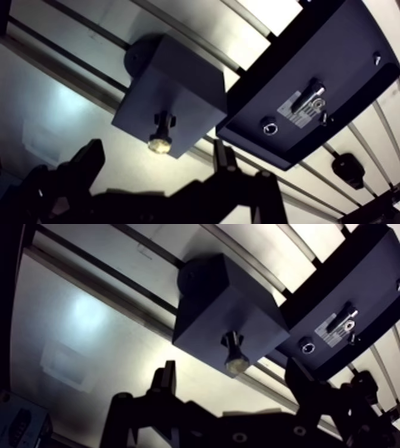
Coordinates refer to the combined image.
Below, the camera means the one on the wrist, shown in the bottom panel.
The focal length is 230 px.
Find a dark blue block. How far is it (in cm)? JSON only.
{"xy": [229, 313], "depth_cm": 17.5}
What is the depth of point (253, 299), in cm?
17.6
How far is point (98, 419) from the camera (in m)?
0.420
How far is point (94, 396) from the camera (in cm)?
36.3
